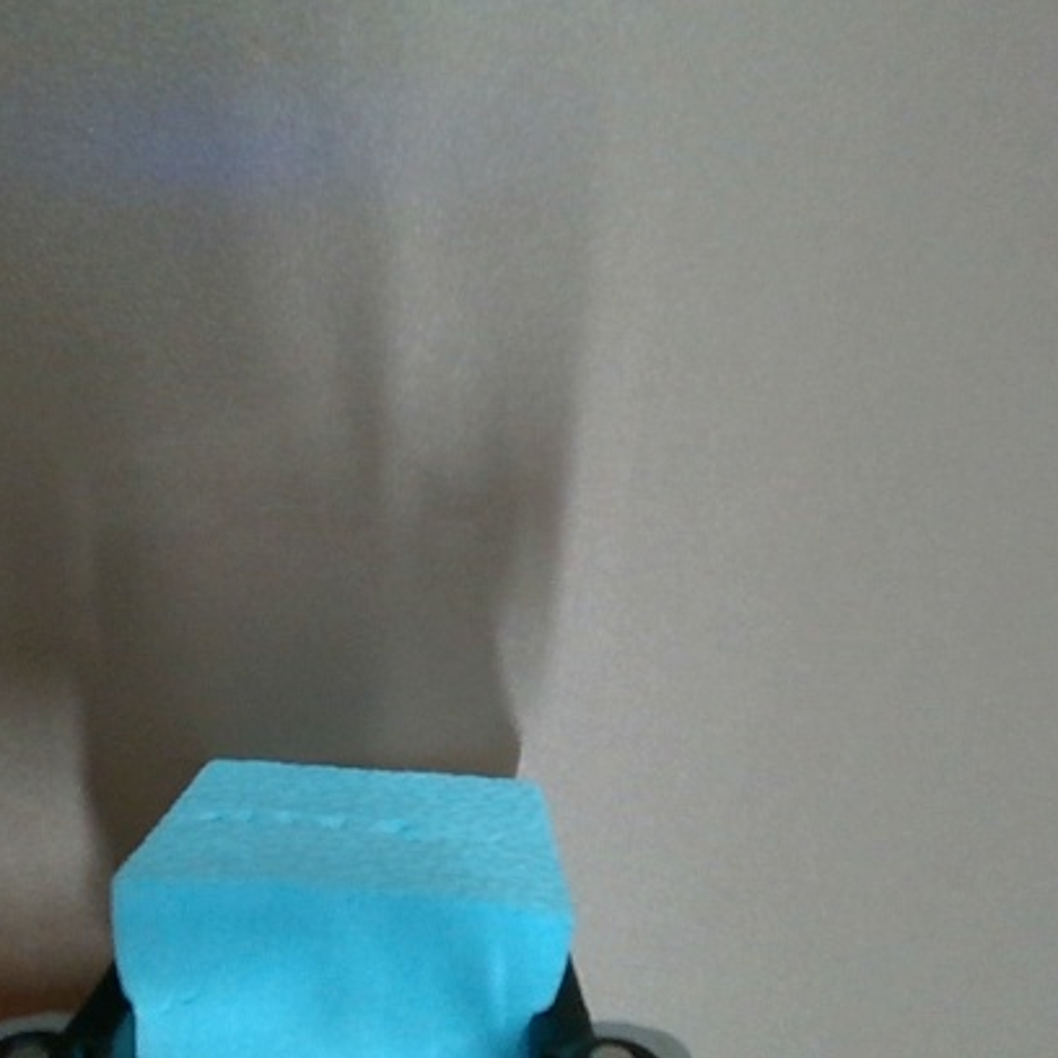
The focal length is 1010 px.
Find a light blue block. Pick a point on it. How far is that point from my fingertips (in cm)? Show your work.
Where the fingertips would meet: at (349, 1003), depth ~ 16.4 cm
Light blue block: at (343, 937), depth ~ 12.5 cm
Ahead = object depth - fingertip depth = 12.5 - 16.4 = -3.9 cm
Right of the fingertips ~ 0.2 cm
Down from the fingertips ~ -2.3 cm
Straight-line distance = sqrt(ahead**2 + right**2 + down**2) = sqrt((-3.9)**2 + 0.2**2 + (-2.3)**2) = 4.5 cm
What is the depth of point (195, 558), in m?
0.16
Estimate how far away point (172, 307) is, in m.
0.15
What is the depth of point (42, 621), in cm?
16.4
